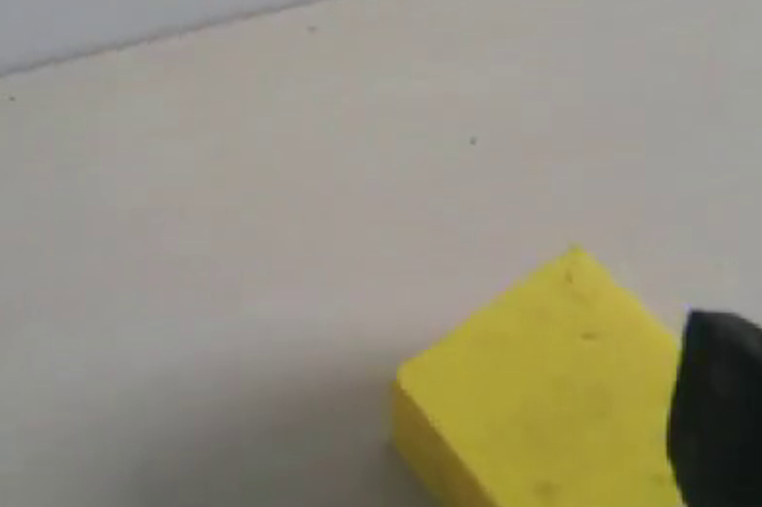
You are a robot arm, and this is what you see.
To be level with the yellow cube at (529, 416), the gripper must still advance 75 mm.
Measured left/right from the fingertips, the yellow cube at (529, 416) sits 49 mm to the right.
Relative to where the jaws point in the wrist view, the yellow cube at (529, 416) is 64 mm down.
